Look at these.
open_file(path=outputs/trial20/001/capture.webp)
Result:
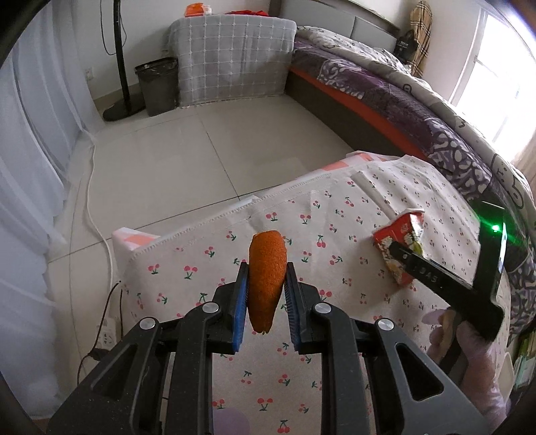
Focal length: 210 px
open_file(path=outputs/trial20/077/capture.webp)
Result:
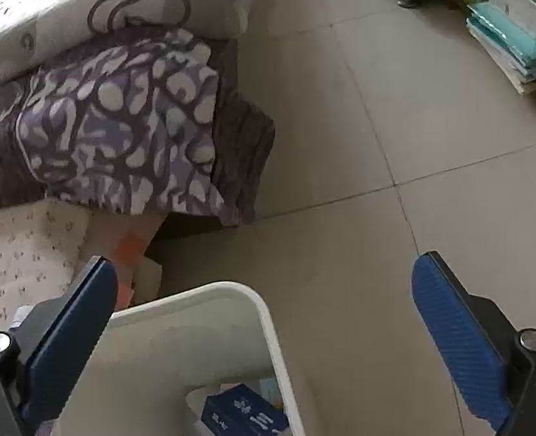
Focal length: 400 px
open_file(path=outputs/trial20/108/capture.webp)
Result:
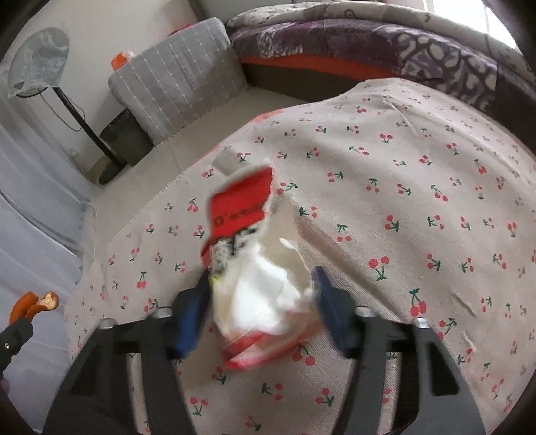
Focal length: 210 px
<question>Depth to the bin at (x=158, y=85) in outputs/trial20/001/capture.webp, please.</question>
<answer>I'd estimate 754 mm.</answer>
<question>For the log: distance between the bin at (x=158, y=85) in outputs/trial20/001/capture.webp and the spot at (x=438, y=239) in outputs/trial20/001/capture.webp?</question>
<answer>Close to 1191 mm.</answer>
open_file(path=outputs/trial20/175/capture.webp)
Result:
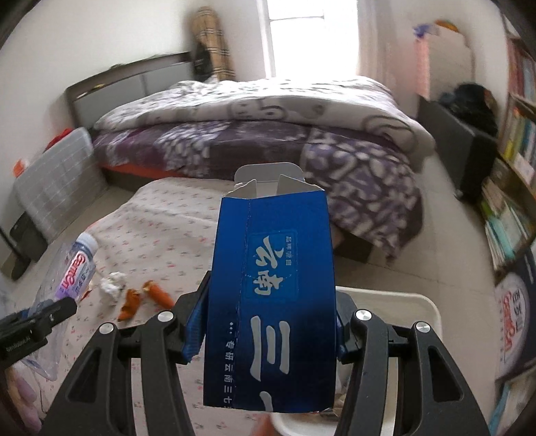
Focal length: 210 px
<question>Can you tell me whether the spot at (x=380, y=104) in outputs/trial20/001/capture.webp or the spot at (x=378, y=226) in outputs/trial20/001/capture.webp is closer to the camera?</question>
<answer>Should be the spot at (x=378, y=226) in outputs/trial20/001/capture.webp.</answer>
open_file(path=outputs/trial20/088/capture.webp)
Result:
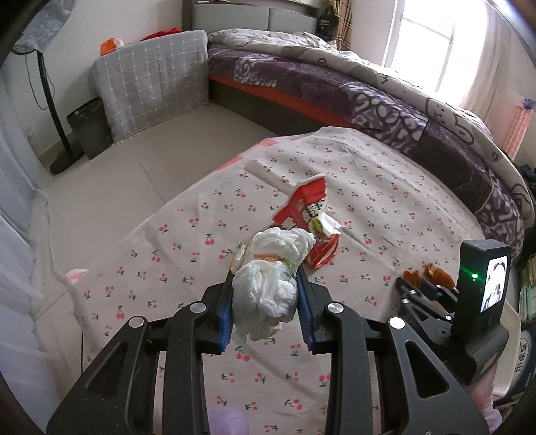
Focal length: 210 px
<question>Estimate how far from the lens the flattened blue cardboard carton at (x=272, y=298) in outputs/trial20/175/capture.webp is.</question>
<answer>Roughly 80 mm from the viewpoint.</answer>
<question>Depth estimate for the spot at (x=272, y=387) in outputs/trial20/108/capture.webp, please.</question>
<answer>93 mm.</answer>
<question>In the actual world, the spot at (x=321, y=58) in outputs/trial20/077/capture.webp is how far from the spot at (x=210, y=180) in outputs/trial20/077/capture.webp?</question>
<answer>My estimate is 612 mm.</answer>
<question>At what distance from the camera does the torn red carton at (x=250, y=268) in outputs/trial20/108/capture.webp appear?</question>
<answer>82 mm from the camera.</answer>
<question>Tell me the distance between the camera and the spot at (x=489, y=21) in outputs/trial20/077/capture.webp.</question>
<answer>Somewhere near 623 mm.</answer>
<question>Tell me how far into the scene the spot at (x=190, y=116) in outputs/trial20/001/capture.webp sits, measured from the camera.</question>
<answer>882 mm from the camera.</answer>
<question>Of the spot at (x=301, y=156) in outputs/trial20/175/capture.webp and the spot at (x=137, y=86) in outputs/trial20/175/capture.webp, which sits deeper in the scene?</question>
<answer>My answer is the spot at (x=137, y=86) in outputs/trial20/175/capture.webp.</answer>
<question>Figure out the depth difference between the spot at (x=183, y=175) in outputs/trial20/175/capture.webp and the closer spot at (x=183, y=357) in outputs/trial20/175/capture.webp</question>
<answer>The spot at (x=183, y=175) in outputs/trial20/175/capture.webp is farther by 602 mm.</answer>
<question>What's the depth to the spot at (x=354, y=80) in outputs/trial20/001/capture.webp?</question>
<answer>Looks like 670 mm.</answer>
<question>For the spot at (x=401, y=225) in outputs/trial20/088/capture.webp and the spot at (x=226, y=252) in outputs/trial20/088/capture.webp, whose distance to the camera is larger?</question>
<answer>I'd go with the spot at (x=401, y=225) in outputs/trial20/088/capture.webp.</answer>
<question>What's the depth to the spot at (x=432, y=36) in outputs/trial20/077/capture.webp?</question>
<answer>Somewhere near 858 mm.</answer>
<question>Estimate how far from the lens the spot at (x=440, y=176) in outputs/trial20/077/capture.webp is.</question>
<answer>639 mm.</answer>
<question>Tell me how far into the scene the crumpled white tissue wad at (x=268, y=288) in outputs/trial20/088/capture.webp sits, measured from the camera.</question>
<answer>The depth is 91 mm.</answer>
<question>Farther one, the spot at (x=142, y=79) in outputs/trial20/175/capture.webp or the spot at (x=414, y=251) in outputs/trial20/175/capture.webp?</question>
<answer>The spot at (x=142, y=79) in outputs/trial20/175/capture.webp lies farther out.</answer>
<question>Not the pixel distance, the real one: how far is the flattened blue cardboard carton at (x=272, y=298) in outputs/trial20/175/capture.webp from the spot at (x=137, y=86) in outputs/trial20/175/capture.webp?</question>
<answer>My estimate is 2196 mm.</answer>
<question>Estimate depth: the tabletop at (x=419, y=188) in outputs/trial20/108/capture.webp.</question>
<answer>Around 125 mm.</answer>
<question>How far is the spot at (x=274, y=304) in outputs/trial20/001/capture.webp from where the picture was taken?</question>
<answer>I'd say 97 mm.</answer>
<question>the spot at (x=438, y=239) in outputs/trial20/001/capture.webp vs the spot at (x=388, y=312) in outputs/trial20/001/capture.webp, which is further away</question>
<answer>My answer is the spot at (x=438, y=239) in outputs/trial20/001/capture.webp.</answer>
